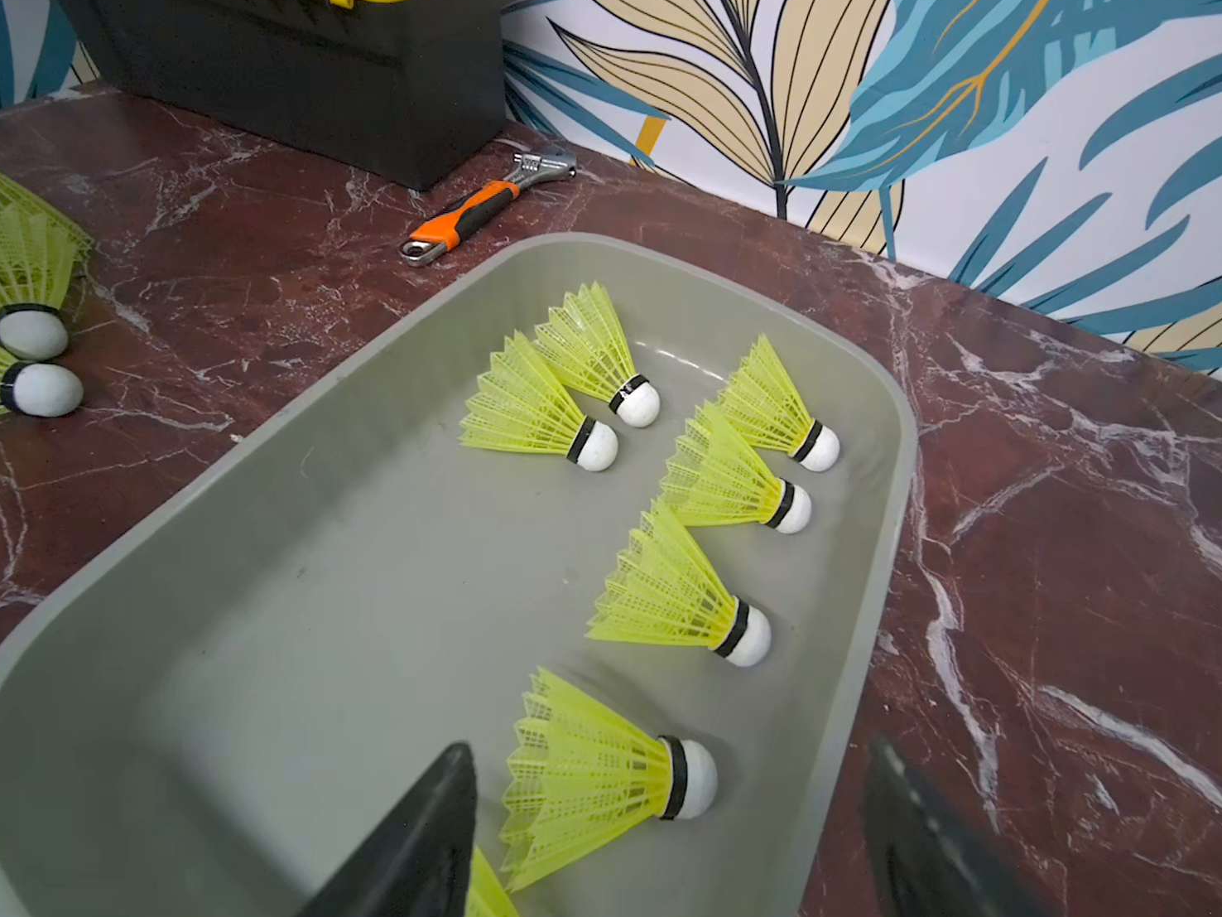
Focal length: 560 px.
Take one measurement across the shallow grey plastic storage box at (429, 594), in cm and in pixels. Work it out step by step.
Physical size ~ 30.0 cm
Edges: (53, 594), (885, 594)
Apparent size = 885 - 53 = 832 px
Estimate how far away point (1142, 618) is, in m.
0.312
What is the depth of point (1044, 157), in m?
0.442
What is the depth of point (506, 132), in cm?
54.6
